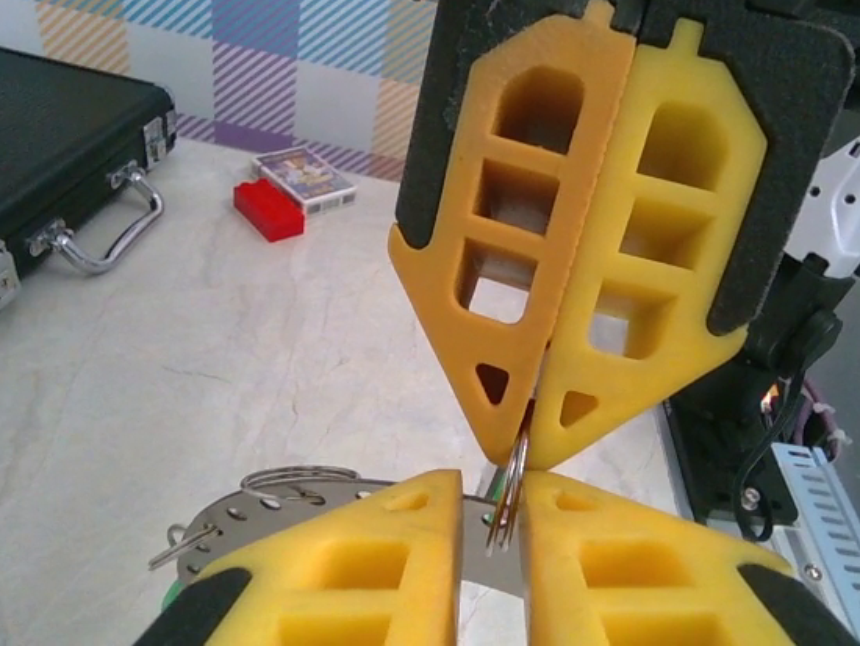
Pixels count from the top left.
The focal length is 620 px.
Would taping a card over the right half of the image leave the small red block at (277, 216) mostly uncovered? yes
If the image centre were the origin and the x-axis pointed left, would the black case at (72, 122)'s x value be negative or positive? positive
